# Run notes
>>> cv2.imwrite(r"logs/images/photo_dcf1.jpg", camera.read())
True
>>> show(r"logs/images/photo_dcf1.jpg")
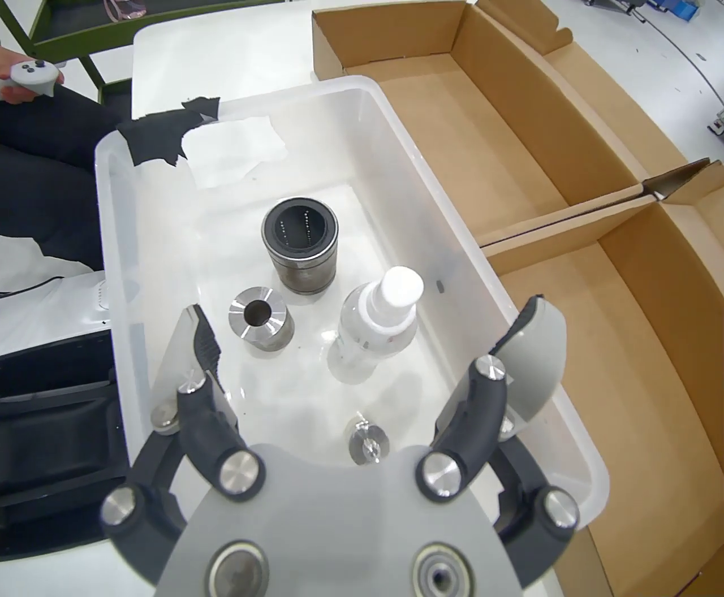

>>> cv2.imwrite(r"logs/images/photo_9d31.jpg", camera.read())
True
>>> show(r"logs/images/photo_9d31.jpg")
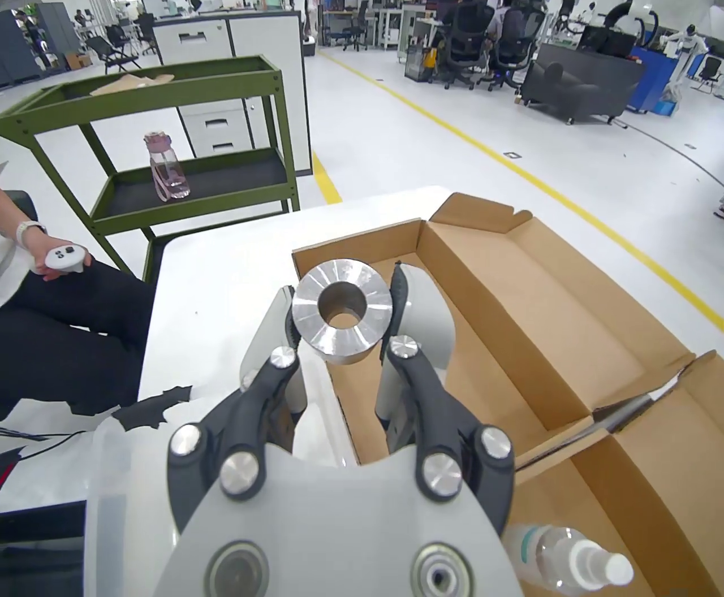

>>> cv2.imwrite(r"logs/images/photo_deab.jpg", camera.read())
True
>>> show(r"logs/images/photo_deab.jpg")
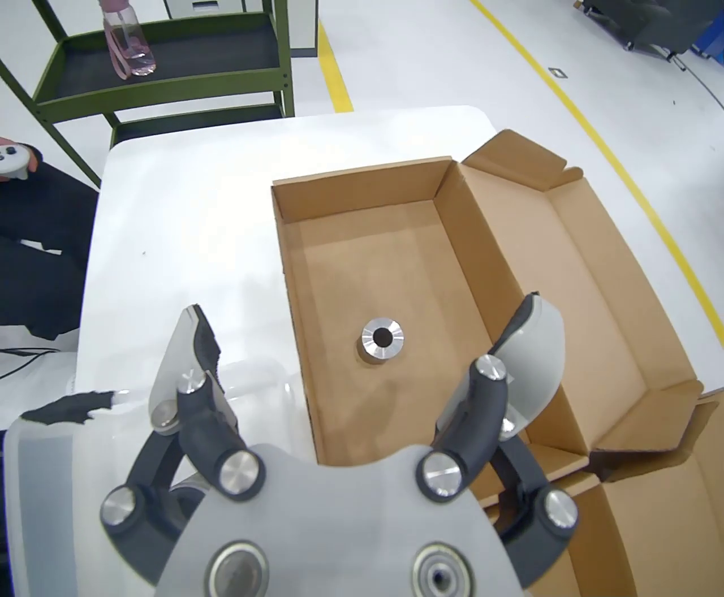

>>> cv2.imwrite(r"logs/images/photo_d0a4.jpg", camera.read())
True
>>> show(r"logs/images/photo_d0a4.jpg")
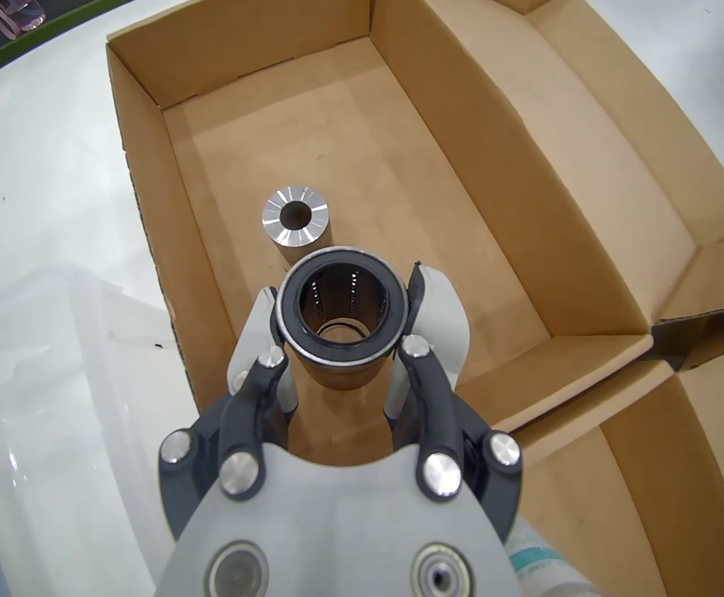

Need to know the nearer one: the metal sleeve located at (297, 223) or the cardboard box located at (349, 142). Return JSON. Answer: {"answer": "metal sleeve"}
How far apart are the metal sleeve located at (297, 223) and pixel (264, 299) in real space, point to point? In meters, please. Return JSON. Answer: {"answer_m": 0.062}
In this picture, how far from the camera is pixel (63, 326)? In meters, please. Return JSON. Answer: {"answer_m": 0.190}
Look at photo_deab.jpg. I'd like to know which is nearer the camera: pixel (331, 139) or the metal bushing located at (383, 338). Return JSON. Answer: {"answer": "metal bushing located at (383, 338)"}
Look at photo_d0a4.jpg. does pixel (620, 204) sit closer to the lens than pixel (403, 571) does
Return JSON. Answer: {"answer": false}
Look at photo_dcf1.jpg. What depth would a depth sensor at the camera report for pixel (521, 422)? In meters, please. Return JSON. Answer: {"answer_m": 0.083}
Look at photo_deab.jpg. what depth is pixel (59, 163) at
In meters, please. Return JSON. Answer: {"answer_m": 1.026}
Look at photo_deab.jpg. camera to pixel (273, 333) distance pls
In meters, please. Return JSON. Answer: {"answer_m": 0.289}
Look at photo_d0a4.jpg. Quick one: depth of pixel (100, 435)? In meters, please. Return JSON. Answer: {"answer_m": 0.174}
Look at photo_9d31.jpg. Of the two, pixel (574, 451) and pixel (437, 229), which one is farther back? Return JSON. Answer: {"answer": "pixel (437, 229)"}
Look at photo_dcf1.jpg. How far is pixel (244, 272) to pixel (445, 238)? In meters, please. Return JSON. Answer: {"answer_m": 0.172}
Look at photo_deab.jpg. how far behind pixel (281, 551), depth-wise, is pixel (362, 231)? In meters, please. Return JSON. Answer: {"answer_m": 0.289}
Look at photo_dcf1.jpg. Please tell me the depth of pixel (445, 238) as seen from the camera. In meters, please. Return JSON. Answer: {"answer_m": 0.167}
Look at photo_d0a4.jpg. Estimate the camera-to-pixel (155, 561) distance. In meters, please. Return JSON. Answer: {"answer_m": 0.157}
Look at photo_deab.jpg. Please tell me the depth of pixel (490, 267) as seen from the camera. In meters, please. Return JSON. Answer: {"answer_m": 0.278}
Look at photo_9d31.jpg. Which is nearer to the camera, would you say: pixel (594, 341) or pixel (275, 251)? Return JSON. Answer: {"answer": "pixel (594, 341)"}
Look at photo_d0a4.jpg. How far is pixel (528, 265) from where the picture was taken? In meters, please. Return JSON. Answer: {"answer_m": 0.176}
